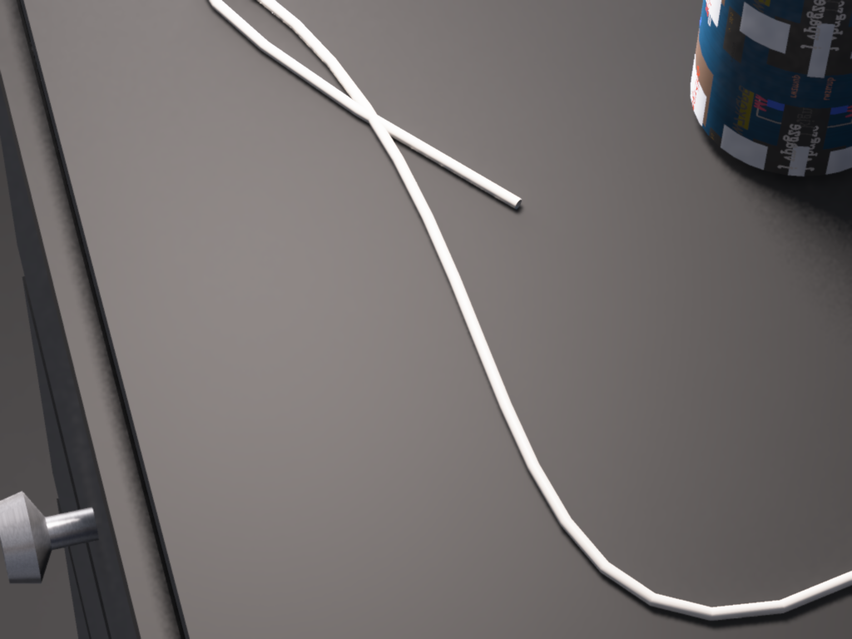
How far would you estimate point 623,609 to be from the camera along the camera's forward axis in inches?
27.37

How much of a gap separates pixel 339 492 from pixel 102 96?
158 millimetres

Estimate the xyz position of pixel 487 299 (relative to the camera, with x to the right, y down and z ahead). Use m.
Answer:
(0.017, -0.005, 0.756)

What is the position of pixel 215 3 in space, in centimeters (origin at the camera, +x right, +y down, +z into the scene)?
(-6.4, -9.6, 81.9)

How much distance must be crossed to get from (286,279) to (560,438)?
0.303 ft

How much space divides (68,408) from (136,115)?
9.2 centimetres

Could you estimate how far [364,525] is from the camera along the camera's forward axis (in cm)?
70.9

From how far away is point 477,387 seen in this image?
73.7 cm

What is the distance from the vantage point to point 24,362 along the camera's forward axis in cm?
145.7

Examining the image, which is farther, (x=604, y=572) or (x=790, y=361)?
(x=790, y=361)

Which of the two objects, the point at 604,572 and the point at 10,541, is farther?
the point at 10,541

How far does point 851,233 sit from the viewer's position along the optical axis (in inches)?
30.46

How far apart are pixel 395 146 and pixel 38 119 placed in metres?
0.111

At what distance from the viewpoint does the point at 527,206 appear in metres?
0.777

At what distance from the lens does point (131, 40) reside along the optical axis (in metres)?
0.814

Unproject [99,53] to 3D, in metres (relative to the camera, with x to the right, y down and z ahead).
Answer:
(-0.098, -0.080, 0.810)

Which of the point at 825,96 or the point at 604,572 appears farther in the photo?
the point at 825,96

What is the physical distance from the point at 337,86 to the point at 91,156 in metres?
0.076

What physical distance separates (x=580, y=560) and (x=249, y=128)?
0.573 ft

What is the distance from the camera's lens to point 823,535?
710 millimetres

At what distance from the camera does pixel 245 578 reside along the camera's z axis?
0.698 m
